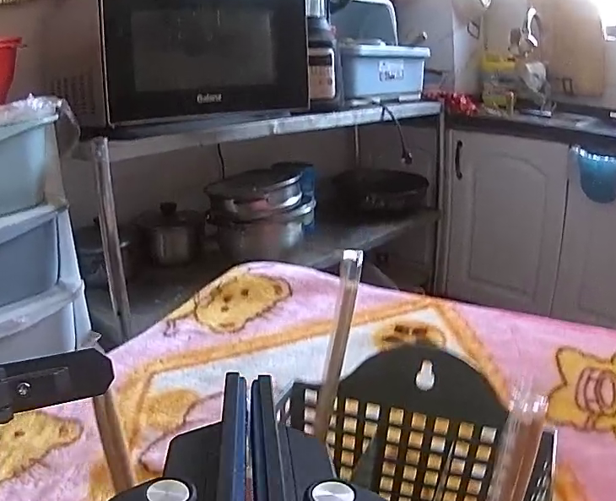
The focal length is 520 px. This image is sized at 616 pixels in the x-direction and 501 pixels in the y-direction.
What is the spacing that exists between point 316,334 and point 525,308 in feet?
4.029

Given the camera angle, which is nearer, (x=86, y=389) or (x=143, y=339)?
(x=86, y=389)

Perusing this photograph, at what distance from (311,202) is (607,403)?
33.29 inches

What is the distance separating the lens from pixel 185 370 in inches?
22.21

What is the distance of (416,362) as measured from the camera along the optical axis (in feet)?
0.982

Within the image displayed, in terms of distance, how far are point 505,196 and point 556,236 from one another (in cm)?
21.0

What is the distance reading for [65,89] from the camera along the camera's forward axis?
0.942m

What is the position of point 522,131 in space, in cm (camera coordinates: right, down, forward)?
(66.7, -36.3, 147.2)

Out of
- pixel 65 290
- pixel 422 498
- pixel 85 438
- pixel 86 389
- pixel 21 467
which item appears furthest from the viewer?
pixel 65 290

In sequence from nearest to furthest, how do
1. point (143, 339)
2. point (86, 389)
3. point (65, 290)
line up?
point (86, 389) < point (143, 339) < point (65, 290)

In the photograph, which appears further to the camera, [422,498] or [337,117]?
[337,117]

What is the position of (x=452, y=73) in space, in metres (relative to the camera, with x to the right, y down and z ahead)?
(0.559, -0.666, 1.834)

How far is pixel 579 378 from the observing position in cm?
51.7

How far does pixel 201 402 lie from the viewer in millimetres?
508

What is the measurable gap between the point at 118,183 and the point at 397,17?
128.6 cm

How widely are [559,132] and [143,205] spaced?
121.1 cm

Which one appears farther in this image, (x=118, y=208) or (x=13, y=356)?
(x=118, y=208)

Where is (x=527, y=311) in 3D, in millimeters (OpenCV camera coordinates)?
(745, 198, 1629)

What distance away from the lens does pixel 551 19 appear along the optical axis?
172.0 cm

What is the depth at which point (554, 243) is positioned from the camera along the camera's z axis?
1496mm

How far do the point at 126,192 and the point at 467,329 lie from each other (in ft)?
3.110

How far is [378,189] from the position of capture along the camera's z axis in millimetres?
1580

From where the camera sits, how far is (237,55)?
91.2 cm
